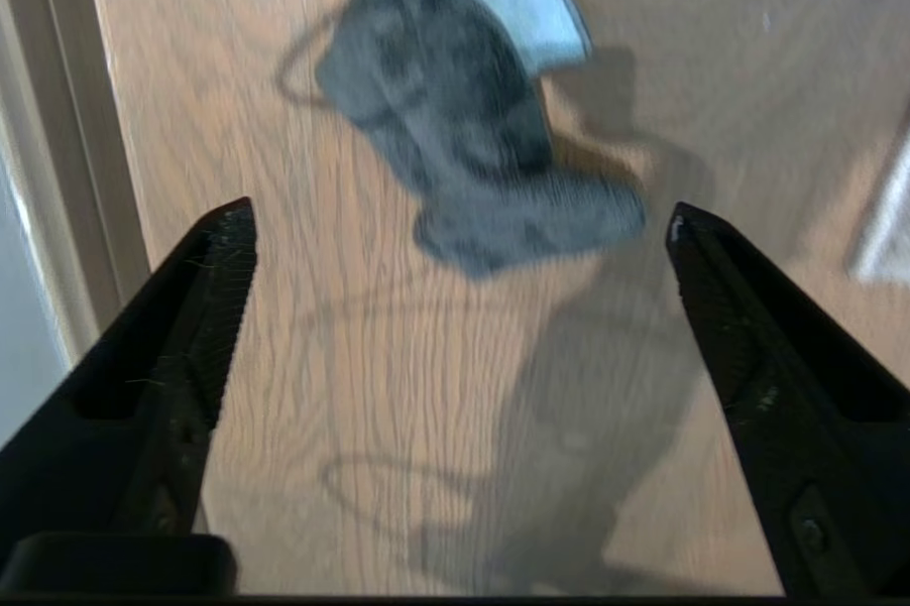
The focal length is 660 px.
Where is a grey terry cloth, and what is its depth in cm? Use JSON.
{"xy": [423, 79], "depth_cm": 27.9}
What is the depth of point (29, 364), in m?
0.357
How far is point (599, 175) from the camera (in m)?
0.307
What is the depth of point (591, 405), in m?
0.420
